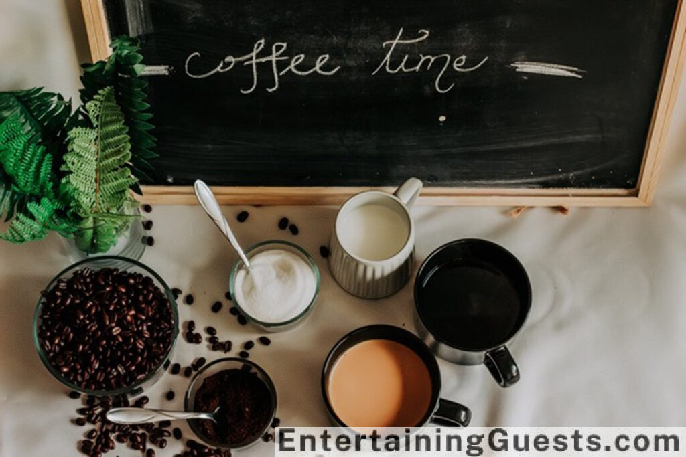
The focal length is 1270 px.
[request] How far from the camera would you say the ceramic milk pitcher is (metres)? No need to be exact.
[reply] 1.06 m
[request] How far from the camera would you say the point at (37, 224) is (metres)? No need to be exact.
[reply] 0.98 m
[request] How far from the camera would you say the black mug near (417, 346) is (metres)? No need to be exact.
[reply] 1.04 m
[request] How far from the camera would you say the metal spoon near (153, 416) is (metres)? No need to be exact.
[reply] 1.02 m
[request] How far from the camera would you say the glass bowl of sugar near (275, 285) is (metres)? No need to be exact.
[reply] 1.06 m
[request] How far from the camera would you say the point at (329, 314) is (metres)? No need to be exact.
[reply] 1.09 m
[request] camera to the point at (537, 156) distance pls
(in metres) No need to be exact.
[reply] 1.09 m
